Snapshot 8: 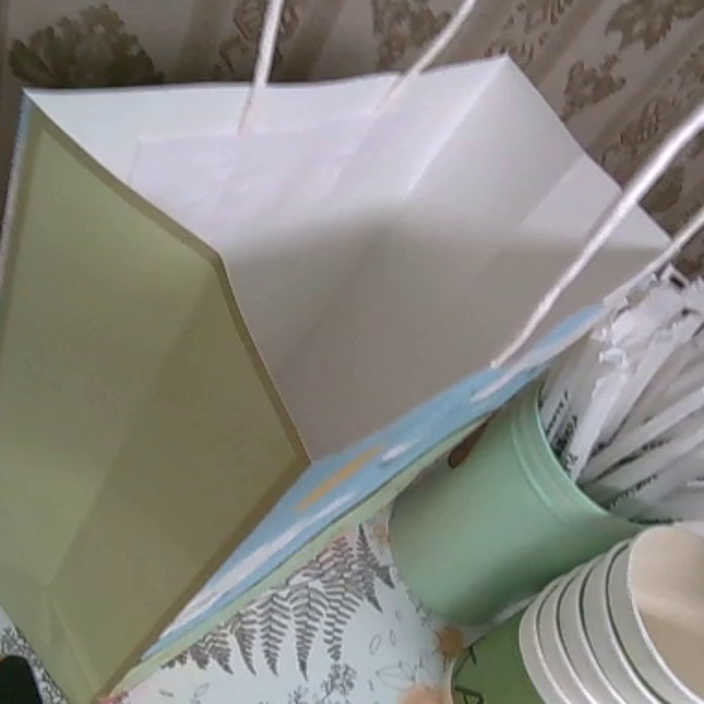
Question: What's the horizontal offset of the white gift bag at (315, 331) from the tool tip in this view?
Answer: 3.7 cm to the left, more or less.

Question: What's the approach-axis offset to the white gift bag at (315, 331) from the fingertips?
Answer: Still 32.8 cm.

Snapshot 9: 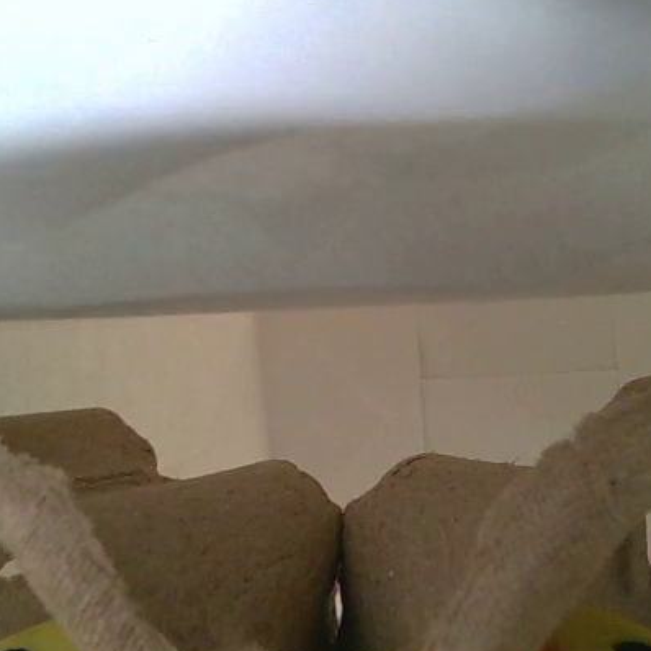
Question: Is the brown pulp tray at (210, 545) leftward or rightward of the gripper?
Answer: Looks like left.

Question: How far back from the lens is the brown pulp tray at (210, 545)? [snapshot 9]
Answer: I'd estimate 7.4 cm.

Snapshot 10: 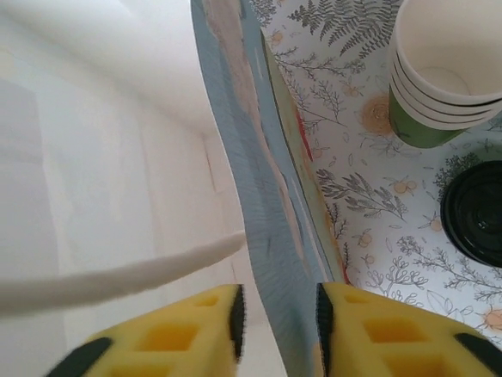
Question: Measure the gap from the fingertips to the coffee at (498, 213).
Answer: My estimate: 27.5 cm.

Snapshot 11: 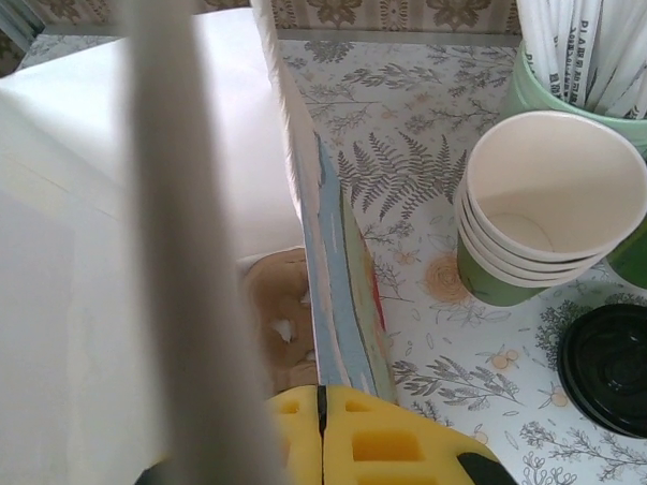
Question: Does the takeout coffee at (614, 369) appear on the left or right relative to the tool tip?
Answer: I'm going with right.

